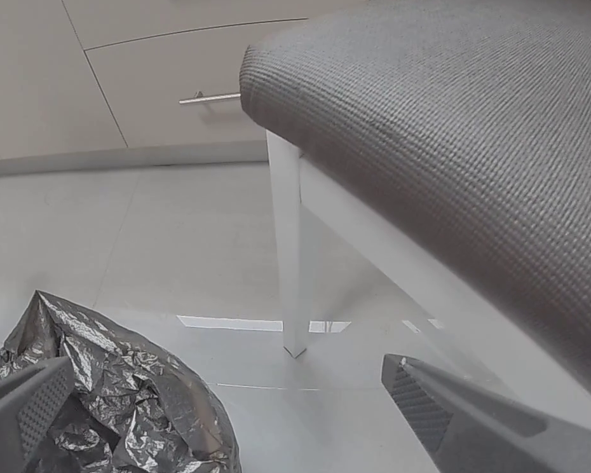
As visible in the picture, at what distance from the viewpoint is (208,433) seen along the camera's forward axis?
0.698 ft

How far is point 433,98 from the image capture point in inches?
3.51

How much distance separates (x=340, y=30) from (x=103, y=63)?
0.497m

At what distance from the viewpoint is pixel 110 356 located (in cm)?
22.2

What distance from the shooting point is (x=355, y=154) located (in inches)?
3.75

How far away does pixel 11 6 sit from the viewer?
31.1cm

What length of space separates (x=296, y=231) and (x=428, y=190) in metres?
0.146

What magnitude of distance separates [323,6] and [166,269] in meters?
0.506

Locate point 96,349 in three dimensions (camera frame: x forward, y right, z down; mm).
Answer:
(226, -153, 95)

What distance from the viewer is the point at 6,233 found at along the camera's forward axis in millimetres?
599

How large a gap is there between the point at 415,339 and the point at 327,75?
0.493 metres

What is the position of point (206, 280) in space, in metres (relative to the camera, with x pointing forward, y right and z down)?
(0.561, -0.152, 0.079)

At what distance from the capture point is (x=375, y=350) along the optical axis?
0.500 m

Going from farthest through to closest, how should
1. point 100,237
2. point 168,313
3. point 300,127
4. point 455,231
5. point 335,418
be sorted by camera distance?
point 100,237, point 168,313, point 335,418, point 300,127, point 455,231

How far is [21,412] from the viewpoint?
0.054 m

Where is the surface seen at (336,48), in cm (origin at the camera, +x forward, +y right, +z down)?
(11.0, 1.7, -6.8)

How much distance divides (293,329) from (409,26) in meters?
0.335

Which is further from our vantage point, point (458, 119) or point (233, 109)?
point (233, 109)

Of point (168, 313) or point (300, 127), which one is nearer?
point (300, 127)

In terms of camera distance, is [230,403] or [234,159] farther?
[234,159]

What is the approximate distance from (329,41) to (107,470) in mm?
347

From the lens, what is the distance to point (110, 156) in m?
0.693

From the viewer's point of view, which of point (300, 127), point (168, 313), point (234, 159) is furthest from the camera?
point (234, 159)
